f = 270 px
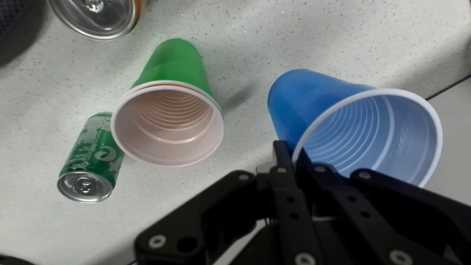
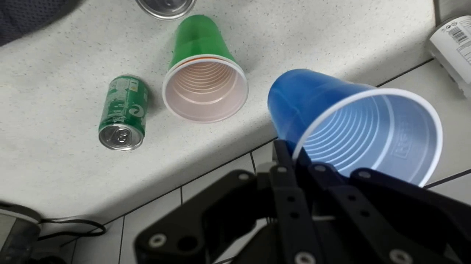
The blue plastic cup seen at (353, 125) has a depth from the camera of 207 millimetres.
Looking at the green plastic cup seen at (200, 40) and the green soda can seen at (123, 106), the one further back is the green soda can.
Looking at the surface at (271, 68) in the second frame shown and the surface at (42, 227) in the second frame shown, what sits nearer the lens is the surface at (271, 68) in the second frame shown.
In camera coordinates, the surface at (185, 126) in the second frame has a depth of 514 millimetres.
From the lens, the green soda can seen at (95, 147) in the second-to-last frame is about 303 millimetres away.
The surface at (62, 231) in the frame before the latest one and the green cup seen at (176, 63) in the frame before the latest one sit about 505 millimetres from each other.
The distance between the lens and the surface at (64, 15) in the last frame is 329 millimetres.
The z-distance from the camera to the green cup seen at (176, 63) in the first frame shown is 232 millimetres.
